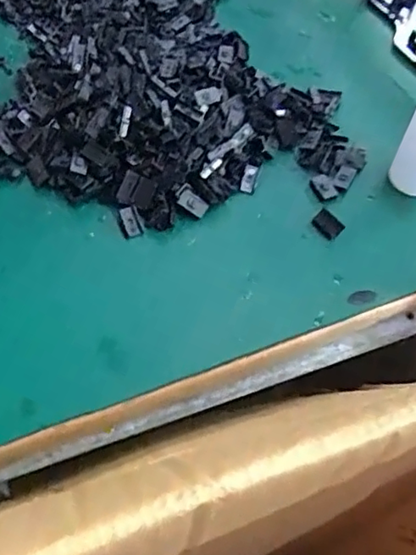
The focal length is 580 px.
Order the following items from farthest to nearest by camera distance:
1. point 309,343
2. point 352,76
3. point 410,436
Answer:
point 352,76
point 309,343
point 410,436

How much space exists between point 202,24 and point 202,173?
0.116 meters

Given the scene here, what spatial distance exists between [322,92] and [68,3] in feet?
0.518

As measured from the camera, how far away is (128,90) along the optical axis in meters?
0.269

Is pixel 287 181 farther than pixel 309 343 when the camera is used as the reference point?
Yes

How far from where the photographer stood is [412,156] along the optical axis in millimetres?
263

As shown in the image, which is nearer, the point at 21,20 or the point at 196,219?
the point at 196,219

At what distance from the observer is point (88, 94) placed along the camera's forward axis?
0.267 metres

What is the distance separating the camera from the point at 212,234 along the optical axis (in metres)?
0.264

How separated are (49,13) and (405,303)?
25.6 cm

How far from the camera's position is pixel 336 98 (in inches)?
11.92

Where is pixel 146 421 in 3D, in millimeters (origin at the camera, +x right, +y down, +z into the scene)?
(-24, 57, 235)

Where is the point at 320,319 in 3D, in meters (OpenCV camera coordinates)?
(0.046, 0.017, 0.243)

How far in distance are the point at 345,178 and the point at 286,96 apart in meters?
0.054

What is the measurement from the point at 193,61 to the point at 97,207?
3.55 inches

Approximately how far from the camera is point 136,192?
10.26 inches

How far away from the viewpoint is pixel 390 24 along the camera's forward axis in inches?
13.96

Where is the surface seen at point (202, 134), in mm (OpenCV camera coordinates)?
(-2, -67, 269)

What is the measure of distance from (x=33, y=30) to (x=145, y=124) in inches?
4.85

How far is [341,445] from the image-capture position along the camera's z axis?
166mm

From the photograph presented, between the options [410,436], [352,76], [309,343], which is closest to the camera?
[410,436]

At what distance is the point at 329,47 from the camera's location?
33.9 centimetres

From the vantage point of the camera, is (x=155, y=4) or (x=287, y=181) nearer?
(x=287, y=181)
